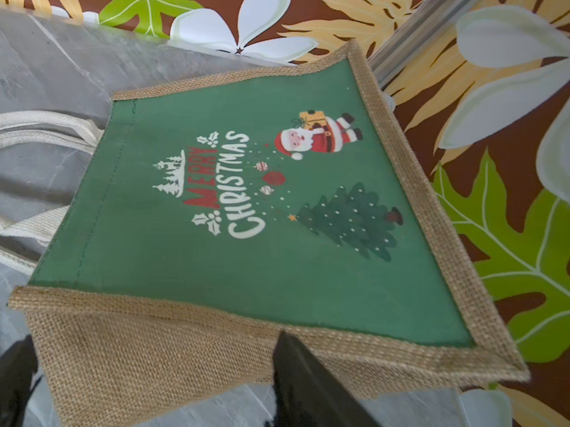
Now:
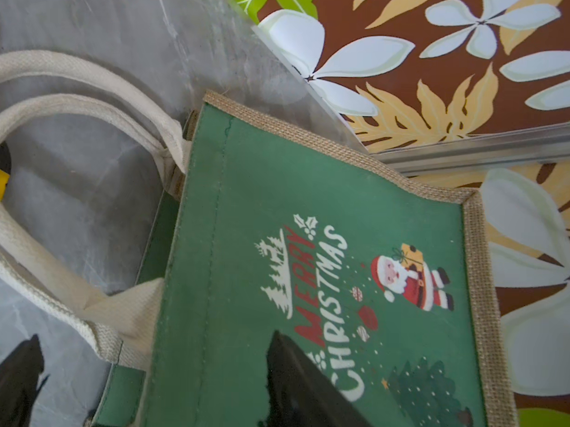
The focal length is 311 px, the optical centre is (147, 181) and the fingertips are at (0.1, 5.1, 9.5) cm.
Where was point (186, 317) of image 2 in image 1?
[79, 215]
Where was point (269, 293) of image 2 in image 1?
[160, 187]
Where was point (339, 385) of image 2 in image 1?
[236, 229]
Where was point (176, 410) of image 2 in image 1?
[62, 260]
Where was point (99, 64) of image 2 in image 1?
[26, 110]
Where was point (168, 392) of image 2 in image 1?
[58, 254]
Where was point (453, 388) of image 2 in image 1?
[376, 198]
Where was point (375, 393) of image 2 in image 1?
[278, 225]
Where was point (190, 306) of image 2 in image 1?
[86, 210]
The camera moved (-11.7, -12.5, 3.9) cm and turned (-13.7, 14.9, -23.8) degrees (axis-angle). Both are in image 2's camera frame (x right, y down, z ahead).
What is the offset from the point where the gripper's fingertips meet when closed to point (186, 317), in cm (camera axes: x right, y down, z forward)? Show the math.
Match in image 1: (79, 215)
Lens distortion: small
Without the rotation = (79, 215) rotated by (13.7, -14.9, 23.8) degrees = (-6, 90)
Disparity in y = 90 - 317 = -227 px
Pixels from centre = 90 - 181 = -91 px
Depth = (focal length * move down - pixels from centre * move ahead) / disparity = (311 * (-12.5) - (-91) * 3.9) / (-227) = (-3887.5 - (-354.9)) / (-227) = -3532.6 / (-227) = 15.6 cm
Right of the camera ~ 1.9 cm
Down from the camera ~ 6.4 cm
Offset = (right, down, depth) - fingertips = (1.9, 6.4, 15.6) - (0.1, 5.1, 9.5) = (1.8, 1.3, 6.1) cm
Between the fingers? no
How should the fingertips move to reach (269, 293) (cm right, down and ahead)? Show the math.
Match in image 1: (160, 187)
Lens distortion: small
Without the rotation = (160, 187) rotated by (13.7, -14.9, 23.8) degrees = (92, 100)
Disparity in y = 100 - 293 = -193 px
Pixels from centre = 100 - 181 = -81 px
Depth = (focal length * move down - pixels from centre * move ahead) / disparity = (311 * (-12.5) - (-81) * 3.9) / (-193) = (-3887.5 - (-315.9)) / (-193) = -3571.6 / (-193) = 18.5 cm
Right of the camera ~ 7.3 cm
Down from the camera ~ 6.2 cm
Offset = (right, down, depth) - fingertips = (7.3, 6.2, 18.5) - (0.1, 5.1, 9.5) = (7.2, 1.1, 9.0) cm
Between the fingers? no
